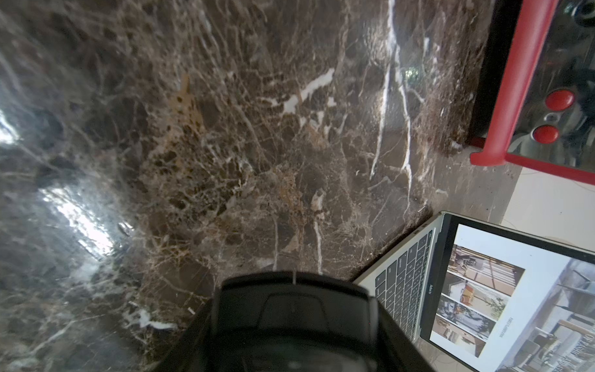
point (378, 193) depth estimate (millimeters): 200
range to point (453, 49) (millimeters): 185
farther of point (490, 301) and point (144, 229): point (490, 301)
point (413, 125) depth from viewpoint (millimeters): 192
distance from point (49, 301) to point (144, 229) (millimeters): 46
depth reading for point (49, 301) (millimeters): 92
